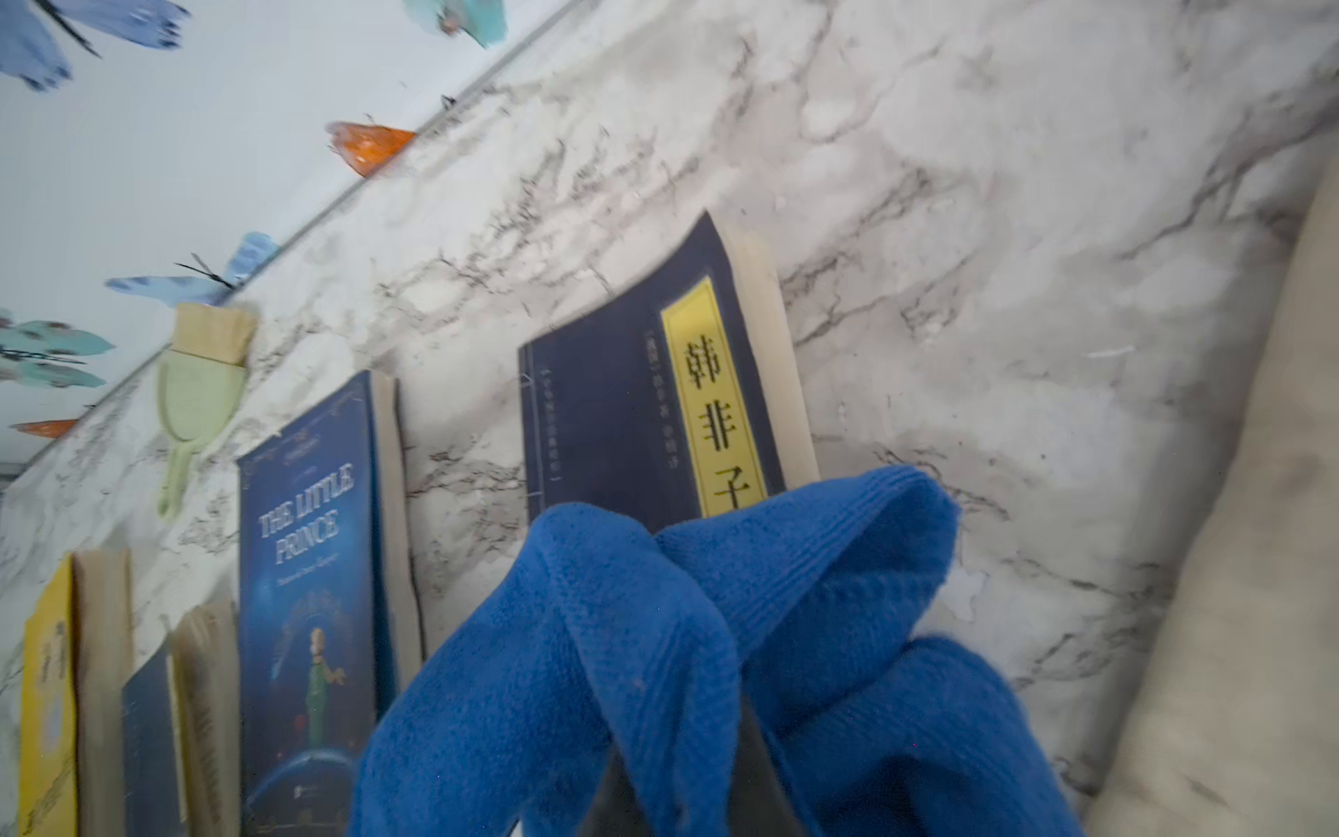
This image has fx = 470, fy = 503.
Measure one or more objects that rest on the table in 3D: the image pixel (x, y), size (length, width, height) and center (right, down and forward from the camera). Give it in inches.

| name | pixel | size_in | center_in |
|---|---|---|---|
| dark blue book | [677, 397] | [5.0, 3.8, 1.1] | [-0.5, -0.3, 7.6] |

